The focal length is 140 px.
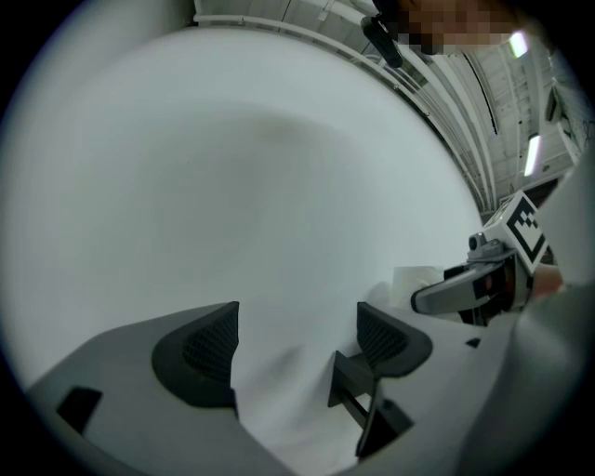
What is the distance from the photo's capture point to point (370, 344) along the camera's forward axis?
0.185ft

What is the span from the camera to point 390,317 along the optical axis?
0.169ft

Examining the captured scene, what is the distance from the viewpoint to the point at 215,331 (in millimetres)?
52

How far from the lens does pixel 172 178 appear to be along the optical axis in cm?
11.2

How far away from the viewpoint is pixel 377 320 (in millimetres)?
55

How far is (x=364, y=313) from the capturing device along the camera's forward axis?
68mm

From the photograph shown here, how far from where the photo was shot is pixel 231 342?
6.6 centimetres

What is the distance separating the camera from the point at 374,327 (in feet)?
0.185

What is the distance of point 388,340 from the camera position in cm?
4.5
